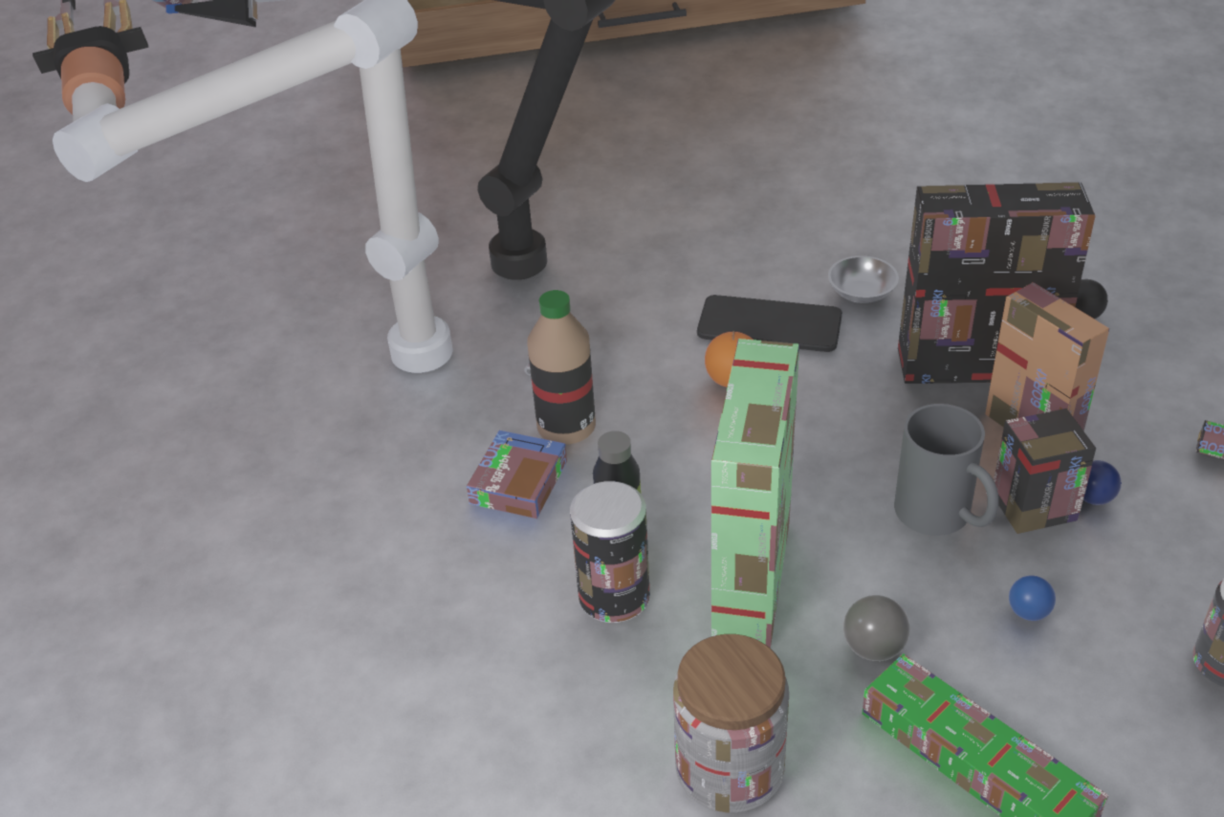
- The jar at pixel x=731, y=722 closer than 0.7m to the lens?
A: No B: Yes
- A
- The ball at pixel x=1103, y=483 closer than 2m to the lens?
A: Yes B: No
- A
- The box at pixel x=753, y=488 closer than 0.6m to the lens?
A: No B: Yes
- A
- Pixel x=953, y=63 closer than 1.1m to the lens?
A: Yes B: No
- B
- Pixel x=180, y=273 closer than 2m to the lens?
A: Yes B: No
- A
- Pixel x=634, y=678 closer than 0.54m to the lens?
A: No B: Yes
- A
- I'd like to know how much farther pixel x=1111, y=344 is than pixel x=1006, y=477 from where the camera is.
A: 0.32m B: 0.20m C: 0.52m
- B
